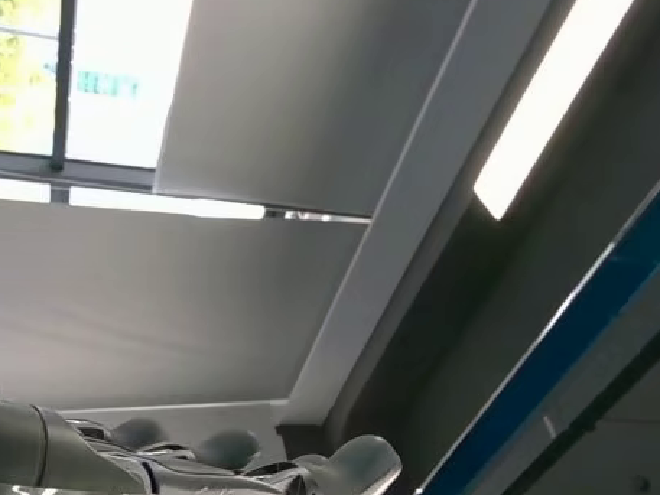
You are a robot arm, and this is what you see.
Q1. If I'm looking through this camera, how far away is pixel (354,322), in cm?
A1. 254.6

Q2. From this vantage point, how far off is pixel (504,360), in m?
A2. 2.246

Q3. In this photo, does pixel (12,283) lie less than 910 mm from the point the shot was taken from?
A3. No

